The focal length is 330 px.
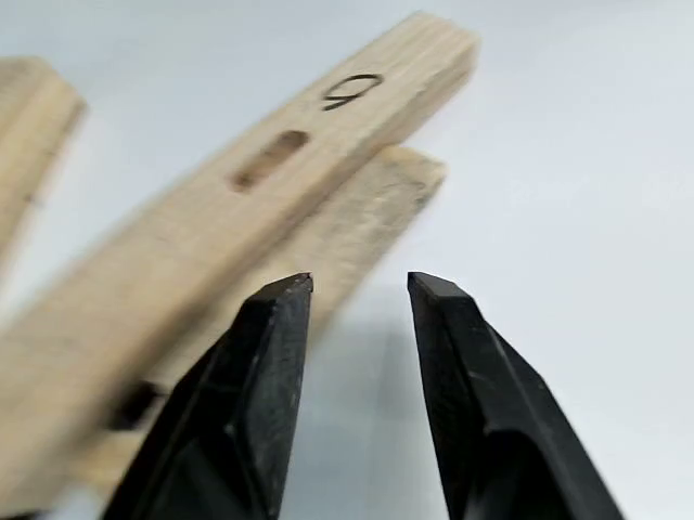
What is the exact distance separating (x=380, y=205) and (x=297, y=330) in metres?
0.07

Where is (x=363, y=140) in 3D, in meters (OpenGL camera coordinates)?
(0.005, 0.054, -0.135)

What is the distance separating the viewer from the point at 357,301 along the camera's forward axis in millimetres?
121

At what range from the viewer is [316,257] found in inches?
4.66

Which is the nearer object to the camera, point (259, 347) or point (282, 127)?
point (259, 347)

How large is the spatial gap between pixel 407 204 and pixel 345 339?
5.8 cm

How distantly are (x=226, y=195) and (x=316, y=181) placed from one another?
0.111 ft

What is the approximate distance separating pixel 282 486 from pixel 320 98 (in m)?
0.15

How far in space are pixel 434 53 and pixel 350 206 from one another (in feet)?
0.31

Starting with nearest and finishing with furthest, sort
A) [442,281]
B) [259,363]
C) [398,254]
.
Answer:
[259,363] → [442,281] → [398,254]

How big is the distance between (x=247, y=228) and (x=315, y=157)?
40 millimetres

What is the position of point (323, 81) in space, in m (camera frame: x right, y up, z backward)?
(-0.013, 0.089, -0.154)

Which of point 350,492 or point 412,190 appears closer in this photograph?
point 350,492

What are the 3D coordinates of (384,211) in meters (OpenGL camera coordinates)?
(0.013, 0.024, -0.128)

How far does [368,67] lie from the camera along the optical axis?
15.7 centimetres

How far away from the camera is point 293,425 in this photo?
2.91 inches

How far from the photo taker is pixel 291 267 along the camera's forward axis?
0.380 ft

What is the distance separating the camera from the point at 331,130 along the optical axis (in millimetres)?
137

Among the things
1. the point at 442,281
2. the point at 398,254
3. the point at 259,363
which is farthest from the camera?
the point at 398,254

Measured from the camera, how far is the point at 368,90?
14.9 cm

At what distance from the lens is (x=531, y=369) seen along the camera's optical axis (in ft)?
0.20

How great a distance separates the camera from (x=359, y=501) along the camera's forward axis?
8.1cm

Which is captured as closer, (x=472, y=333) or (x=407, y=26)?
(x=472, y=333)
